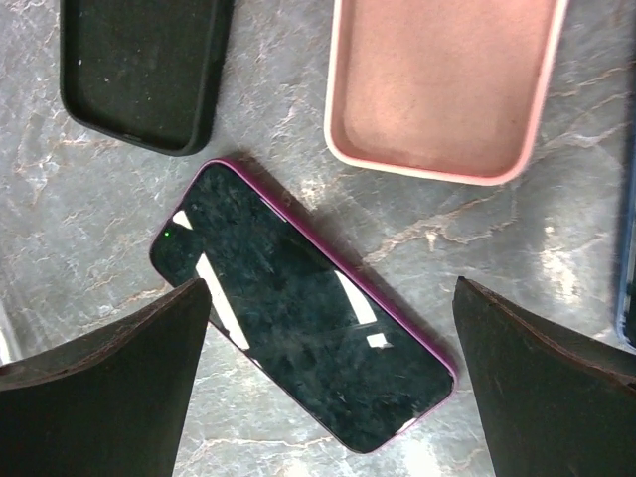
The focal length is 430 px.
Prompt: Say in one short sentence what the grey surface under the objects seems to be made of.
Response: It seems to be made of stone, or something patterned to look like it.

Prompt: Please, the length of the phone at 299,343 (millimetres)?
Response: 145mm

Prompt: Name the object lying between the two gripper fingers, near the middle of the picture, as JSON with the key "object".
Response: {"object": "phone"}

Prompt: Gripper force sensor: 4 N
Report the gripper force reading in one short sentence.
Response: The gripper force reading is 4 N.

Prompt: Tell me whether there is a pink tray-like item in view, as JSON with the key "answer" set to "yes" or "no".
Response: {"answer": "yes"}

